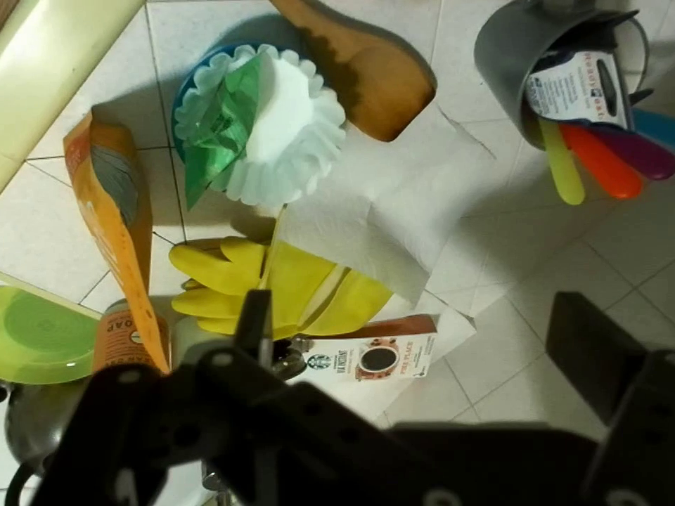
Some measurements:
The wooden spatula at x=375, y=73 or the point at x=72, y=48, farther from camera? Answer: The wooden spatula at x=375, y=73.
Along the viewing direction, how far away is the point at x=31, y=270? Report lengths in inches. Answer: About 17.3 in.
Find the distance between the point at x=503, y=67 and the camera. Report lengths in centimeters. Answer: About 37.8 cm.
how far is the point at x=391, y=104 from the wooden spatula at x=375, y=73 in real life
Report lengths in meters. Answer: About 0.032 m.
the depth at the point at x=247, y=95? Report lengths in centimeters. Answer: About 33.6 cm.
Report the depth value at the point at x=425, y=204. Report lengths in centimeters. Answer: About 51.4 cm.
